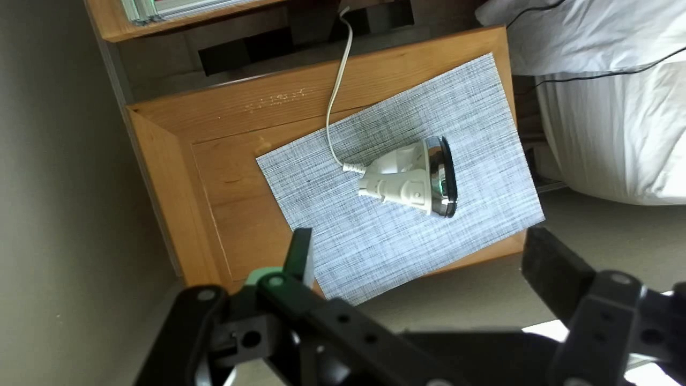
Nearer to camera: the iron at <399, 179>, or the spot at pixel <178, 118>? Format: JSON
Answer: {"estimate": "iron at <399, 179>"}
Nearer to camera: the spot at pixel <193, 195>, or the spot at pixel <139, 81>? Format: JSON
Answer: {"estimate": "spot at pixel <193, 195>"}
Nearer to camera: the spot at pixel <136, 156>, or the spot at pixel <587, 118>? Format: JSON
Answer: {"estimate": "spot at pixel <587, 118>"}
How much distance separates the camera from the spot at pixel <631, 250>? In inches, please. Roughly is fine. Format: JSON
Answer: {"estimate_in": 31}
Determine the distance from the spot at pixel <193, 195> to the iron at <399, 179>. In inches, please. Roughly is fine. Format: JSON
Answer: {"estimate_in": 15}
